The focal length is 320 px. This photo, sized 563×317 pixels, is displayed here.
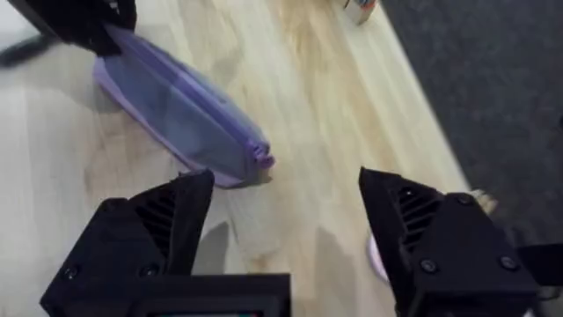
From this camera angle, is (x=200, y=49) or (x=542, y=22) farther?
(x=542, y=22)

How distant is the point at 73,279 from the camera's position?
0.104m

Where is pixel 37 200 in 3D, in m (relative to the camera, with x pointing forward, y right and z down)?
(0.320, -0.247, 0.046)

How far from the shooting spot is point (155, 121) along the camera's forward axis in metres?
0.328

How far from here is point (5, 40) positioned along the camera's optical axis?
14.53 inches

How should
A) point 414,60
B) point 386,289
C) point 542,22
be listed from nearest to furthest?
point 386,289 → point 414,60 → point 542,22

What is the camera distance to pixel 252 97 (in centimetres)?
41.3

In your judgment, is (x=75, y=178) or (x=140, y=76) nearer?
(x=140, y=76)

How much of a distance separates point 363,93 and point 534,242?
1.502 m

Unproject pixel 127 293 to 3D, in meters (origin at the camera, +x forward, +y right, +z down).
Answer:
(0.097, -0.047, 0.042)

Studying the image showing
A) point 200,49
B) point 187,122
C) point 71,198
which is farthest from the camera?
point 200,49

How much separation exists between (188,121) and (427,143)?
322 mm

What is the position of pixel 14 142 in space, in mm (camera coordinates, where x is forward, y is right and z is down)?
(334, -281, -12)

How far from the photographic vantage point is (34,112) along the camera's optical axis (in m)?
0.349

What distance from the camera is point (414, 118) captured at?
1.500 feet

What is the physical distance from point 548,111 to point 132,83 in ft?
7.021

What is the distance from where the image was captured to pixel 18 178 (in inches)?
12.72

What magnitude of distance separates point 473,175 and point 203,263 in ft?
4.992

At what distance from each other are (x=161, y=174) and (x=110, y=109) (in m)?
0.098

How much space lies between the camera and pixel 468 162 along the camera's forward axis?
4.997ft

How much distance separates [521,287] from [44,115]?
0.426 meters

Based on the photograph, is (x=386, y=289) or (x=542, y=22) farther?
(x=542, y=22)

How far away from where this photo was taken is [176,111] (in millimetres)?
299
